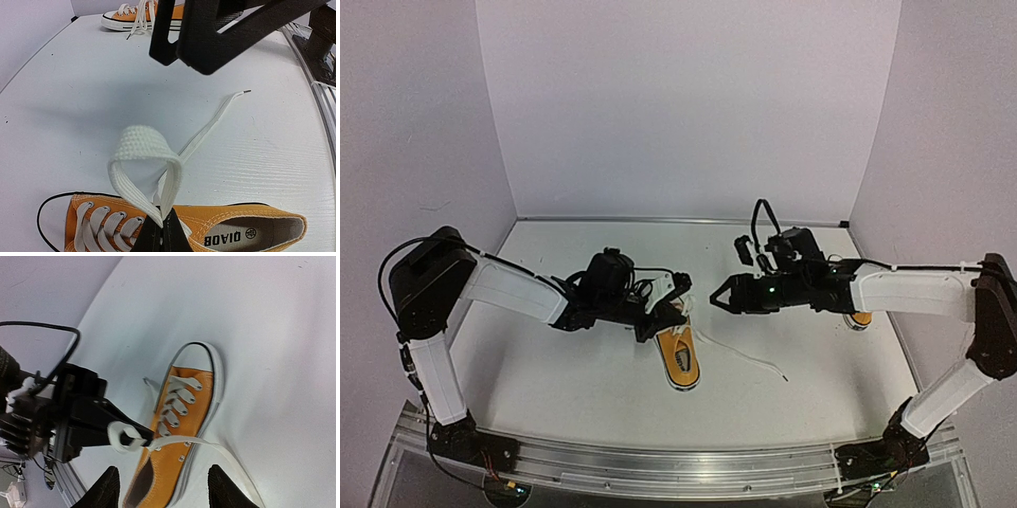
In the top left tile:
forward gap from fingertips along the gripper's pointing direction to the shoe seen at <246, 223> ... 2.4 centimetres
the shoe seen at <246, 223> left/right of gripper ... right
